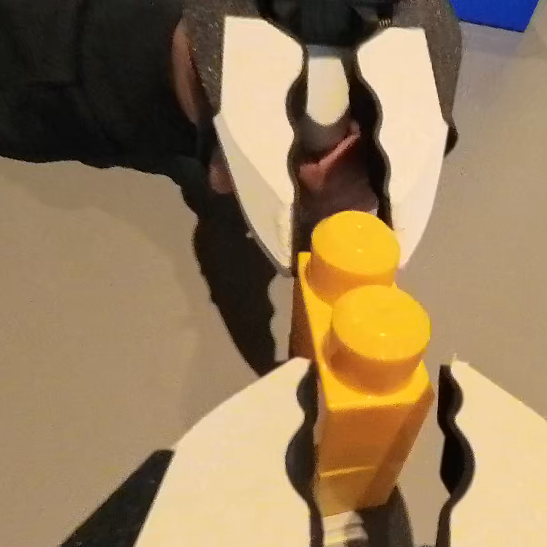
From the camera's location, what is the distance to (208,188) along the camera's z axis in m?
0.337

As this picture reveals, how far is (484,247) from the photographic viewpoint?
1.009ft

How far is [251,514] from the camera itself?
7.4cm

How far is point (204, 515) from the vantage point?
7.5cm

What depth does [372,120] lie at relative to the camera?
197 mm

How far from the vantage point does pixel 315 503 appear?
166 mm

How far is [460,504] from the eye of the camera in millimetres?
70

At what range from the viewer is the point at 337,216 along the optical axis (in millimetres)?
156
